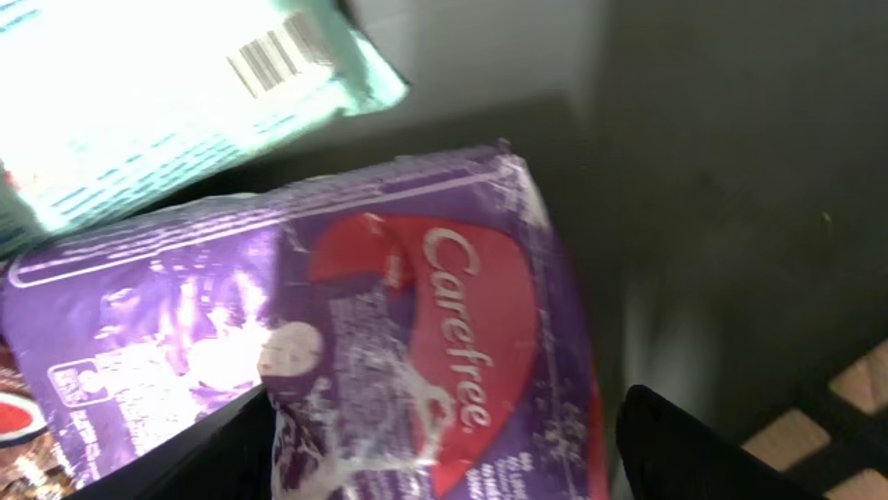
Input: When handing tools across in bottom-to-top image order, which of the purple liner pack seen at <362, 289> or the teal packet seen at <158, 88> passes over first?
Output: the purple liner pack
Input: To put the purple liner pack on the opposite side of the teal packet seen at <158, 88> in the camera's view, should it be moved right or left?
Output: left
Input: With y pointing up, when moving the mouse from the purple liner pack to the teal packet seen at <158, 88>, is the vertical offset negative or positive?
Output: positive
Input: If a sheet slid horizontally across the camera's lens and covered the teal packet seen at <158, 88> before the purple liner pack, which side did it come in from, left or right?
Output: left
